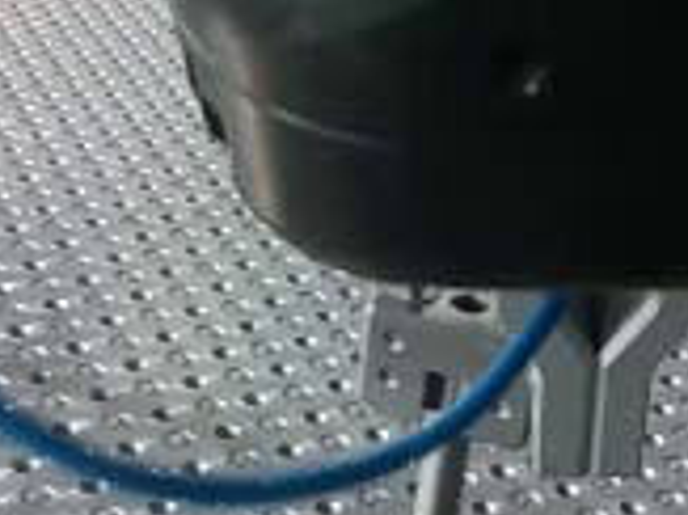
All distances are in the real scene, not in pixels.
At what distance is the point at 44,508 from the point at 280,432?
0.07 m

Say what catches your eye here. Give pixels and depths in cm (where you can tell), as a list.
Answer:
- clip (428, 369): 20.6 cm
- blue cable (2, 420)

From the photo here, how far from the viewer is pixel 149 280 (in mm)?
461

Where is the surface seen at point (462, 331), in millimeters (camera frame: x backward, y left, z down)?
(-201, -18, 12)

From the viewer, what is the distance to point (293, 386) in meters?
0.41

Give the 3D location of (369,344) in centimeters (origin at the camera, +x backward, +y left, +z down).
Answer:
(-20.6, -0.4, 1.4)

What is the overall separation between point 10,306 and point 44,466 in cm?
9.2

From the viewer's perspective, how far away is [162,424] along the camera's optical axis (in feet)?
1.25

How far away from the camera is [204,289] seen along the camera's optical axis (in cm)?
45.9

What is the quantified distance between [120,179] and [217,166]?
0.141ft

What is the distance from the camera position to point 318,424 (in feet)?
1.28

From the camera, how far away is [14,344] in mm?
415

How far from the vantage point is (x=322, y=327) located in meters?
0.45

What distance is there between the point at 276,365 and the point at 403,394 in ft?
0.70

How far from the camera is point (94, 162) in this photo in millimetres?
549
